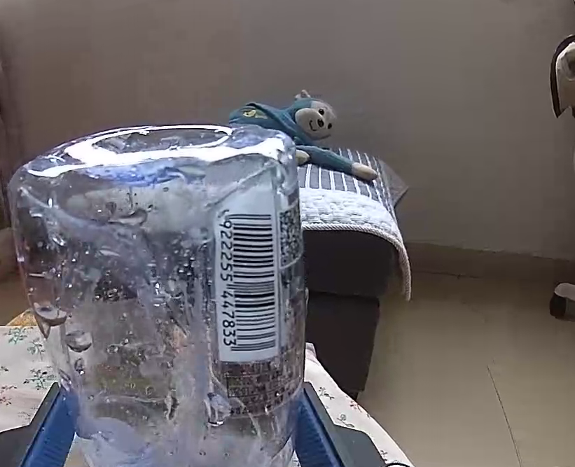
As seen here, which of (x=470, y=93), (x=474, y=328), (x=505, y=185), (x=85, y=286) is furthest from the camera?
(x=505, y=185)

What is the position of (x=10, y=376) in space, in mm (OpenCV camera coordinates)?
(-328, 170, 422)

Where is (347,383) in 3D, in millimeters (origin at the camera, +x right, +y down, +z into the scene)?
(117, 263, 745)

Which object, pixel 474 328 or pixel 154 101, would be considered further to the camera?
pixel 154 101

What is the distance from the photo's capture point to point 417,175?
1.212m

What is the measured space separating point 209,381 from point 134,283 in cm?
2.6

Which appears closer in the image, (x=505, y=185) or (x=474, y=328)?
(x=474, y=328)

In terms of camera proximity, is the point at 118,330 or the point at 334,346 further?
the point at 334,346

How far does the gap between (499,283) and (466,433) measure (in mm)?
667

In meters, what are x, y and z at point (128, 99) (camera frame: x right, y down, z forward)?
(-0.447, -0.405, 1.174)

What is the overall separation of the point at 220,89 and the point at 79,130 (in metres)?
0.464

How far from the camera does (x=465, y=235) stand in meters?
1.263

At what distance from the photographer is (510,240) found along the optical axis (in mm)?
1255

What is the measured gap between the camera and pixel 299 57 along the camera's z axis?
1.114 metres

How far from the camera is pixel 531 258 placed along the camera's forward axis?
4.115ft

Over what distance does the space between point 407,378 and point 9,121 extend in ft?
4.463

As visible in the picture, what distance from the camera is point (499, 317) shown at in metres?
1.077

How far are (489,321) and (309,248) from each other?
2.287 ft

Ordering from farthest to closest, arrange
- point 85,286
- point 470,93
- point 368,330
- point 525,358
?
point 470,93
point 525,358
point 368,330
point 85,286

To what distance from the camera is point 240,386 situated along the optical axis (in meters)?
0.089

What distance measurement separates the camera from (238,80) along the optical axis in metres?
1.146

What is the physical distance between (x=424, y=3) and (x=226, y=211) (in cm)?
121.0

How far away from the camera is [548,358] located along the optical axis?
0.915 m
